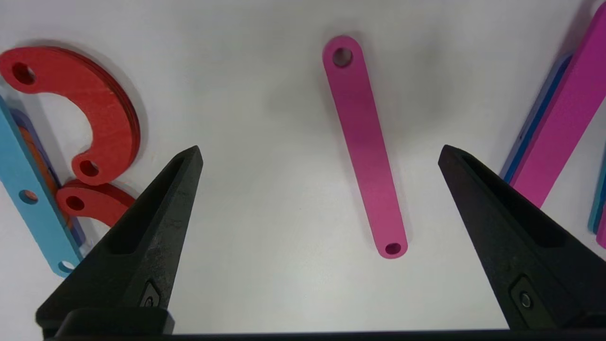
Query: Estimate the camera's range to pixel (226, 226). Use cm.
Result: About 18.2 cm
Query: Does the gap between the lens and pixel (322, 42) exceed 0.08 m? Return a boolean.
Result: True
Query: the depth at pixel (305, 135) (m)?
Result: About 0.156 m
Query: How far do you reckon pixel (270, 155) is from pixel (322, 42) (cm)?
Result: About 6.1 cm
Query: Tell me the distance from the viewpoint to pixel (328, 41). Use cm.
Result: About 13.6 cm
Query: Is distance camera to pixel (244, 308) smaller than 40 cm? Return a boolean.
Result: True
